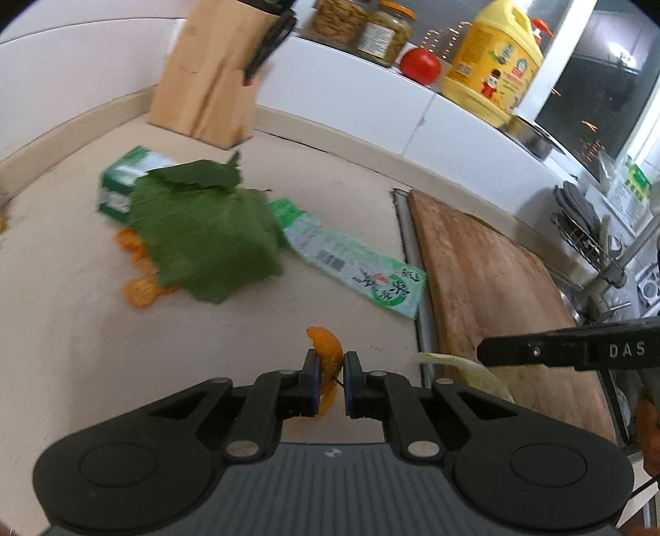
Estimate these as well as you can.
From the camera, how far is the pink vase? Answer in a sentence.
I don't see the pink vase anywhere in the frame.
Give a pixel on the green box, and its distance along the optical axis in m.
(120,182), 0.165 meters
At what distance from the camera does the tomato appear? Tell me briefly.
0.390 meters, roughly.
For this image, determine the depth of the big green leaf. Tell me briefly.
Somewhere near 0.189 meters.
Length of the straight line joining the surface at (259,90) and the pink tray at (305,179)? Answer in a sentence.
I don't see the pink tray anywhere in the frame.
